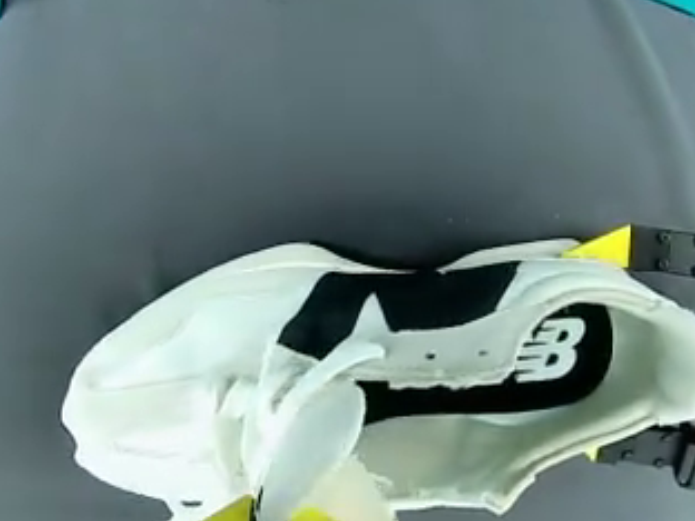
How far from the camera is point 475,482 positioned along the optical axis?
0.171 m

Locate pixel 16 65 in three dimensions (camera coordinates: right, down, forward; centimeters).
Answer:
(-18.2, -12.1, 20.6)

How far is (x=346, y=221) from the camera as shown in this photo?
23.5 cm

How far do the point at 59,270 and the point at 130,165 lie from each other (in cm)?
6.8

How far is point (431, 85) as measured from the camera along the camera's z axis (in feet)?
0.780

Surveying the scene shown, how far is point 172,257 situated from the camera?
0.737 ft

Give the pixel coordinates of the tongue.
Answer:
(306,419)

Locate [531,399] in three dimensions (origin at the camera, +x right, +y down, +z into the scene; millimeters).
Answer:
(91, 64, 210)

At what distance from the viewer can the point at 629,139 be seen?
0.841ft

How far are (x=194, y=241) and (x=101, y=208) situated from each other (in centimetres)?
5.4

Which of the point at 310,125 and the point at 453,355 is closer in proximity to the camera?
the point at 453,355

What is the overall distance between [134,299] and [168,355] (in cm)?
6.6

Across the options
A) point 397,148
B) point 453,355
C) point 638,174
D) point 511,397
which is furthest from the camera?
point 638,174

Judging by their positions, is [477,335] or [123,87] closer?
[477,335]

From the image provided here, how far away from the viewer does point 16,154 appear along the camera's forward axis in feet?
0.687

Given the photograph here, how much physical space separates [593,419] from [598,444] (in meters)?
0.014

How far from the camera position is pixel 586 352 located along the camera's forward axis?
213 millimetres

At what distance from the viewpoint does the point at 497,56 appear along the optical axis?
0.242 metres
